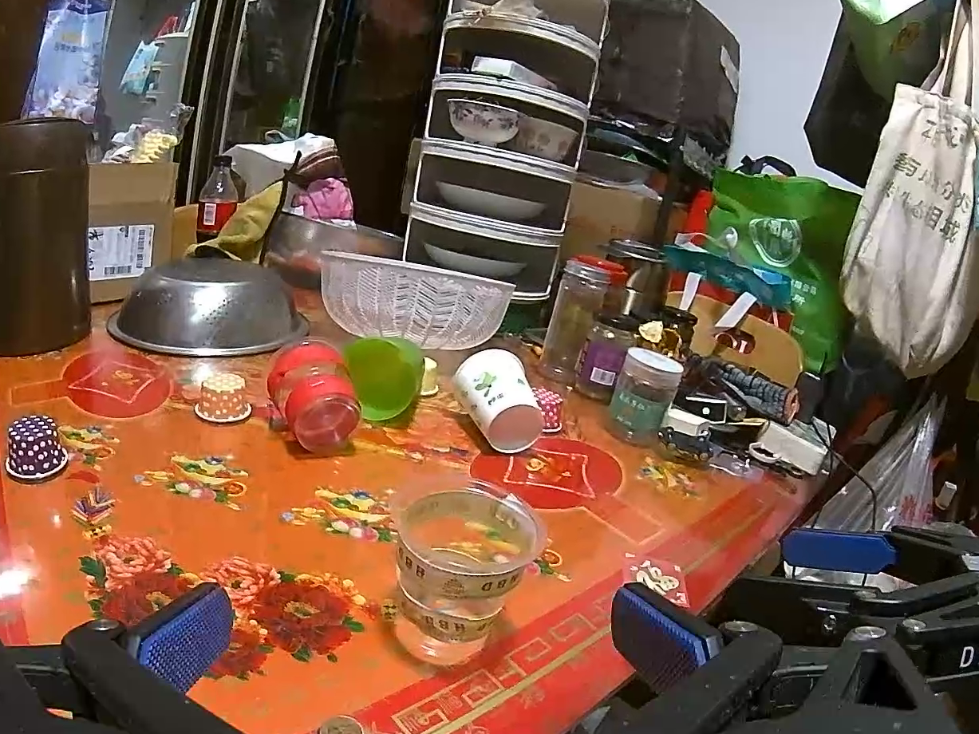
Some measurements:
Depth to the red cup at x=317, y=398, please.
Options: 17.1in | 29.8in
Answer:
17.1in
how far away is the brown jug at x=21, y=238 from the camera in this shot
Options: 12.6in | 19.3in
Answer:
19.3in
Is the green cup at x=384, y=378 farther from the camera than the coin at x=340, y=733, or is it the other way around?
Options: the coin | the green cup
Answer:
the green cup
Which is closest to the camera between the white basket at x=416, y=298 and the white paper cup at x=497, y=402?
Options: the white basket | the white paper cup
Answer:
the white paper cup
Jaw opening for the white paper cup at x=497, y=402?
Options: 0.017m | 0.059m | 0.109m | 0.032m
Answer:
0.059m
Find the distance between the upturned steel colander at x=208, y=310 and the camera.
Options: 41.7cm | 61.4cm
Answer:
61.4cm
